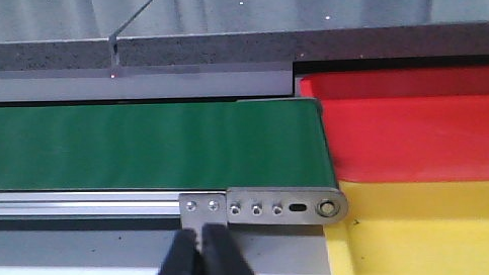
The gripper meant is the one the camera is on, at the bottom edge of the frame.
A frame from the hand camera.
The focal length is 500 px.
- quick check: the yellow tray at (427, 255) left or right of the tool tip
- I'd say right.
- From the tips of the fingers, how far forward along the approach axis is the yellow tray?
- 21.2cm ahead.
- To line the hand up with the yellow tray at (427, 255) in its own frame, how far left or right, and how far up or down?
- Move 16.3cm to the right and 14.2cm down.
